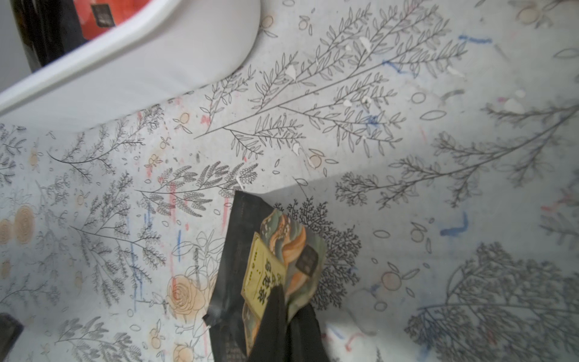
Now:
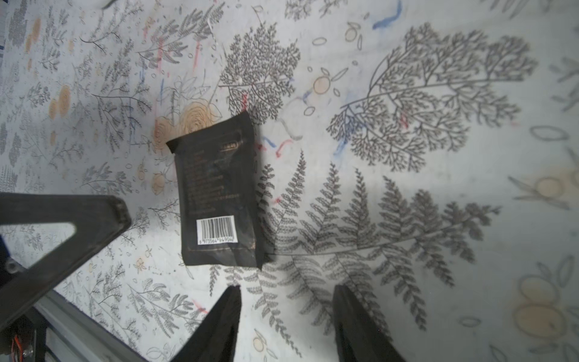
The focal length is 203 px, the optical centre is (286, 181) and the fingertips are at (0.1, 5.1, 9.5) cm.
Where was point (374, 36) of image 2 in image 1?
[443, 243]
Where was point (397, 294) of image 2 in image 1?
out of view
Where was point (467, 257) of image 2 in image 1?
out of view
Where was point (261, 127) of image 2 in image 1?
[321, 313]
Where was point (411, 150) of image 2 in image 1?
out of view
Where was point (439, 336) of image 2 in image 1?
out of view
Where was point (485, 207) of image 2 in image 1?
out of view
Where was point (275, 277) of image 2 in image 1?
out of view
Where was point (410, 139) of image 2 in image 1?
[502, 358]
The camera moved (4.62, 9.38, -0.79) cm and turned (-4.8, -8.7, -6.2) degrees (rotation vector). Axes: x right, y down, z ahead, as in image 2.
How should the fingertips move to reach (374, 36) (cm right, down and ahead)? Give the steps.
Match in image 1: (443, 243)
Lens distortion: small
Without the rotation = (443, 243) rotated by (4.8, 8.7, 6.2) degrees = (486, 252)
Shift in y = 252 - 36 = 216 px
Pixels from centre = 252 - 181 = 71 px
Depth = (focal length * move down - pixels from centre * move ahead) / shift = (203 * 9.38 - 71 * (-0.79)) / 216 = (1904.14 - (-56.09)) / 216 = 1960.23 / 216 = 9.1 cm
Right of the camera: about 3.9 cm
Down from the camera: about -6.0 cm
From the fingertips = (right, down, depth) - fingertips = (3.9, -6.0, 9.1) - (0.1, 5.1, 9.5) = (3.8, -11.1, -0.4) cm
Is that point where the fingertips would close? no
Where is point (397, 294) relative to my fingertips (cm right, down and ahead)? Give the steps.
Match in image 1: out of view, so can't triangulate
Estimated depth: about 9.0 cm
Right of the camera: about 4.9 cm
Down from the camera: about 4.7 cm
From the fingertips = (right, down, depth) - fingertips = (4.9, 4.7, 9.0) - (0.1, 5.1, 9.5) = (4.8, -0.4, -0.5) cm
Is that point where the fingertips would close? maybe
